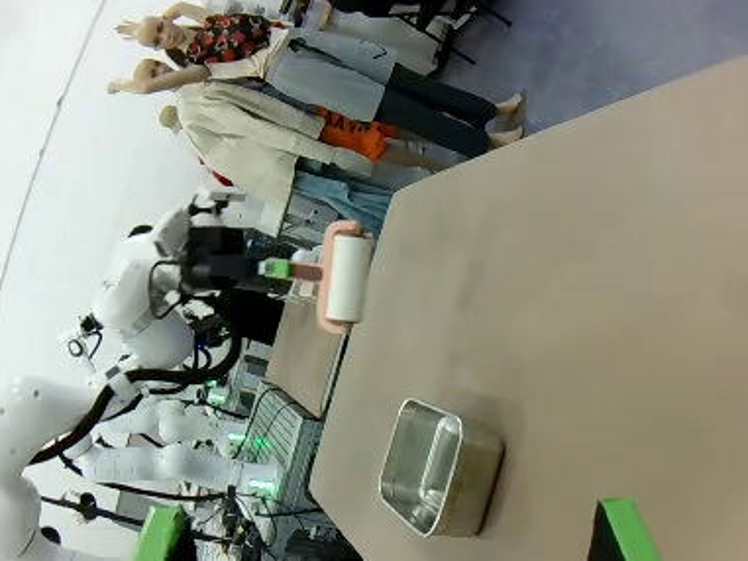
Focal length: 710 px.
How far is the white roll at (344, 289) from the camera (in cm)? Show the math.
Actual span ≈ 9.9 cm
Edges: (340, 319), (353, 236)
Span in pixels = sqrt((353 - 340)^2 + (319 - 236)^2) = 84 px
Depth = focal length * actual span / span in pixels = 710 * 9.9 / 84 = 83.7 cm
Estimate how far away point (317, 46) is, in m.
2.60
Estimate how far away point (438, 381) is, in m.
0.90
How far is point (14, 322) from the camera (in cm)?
456.1
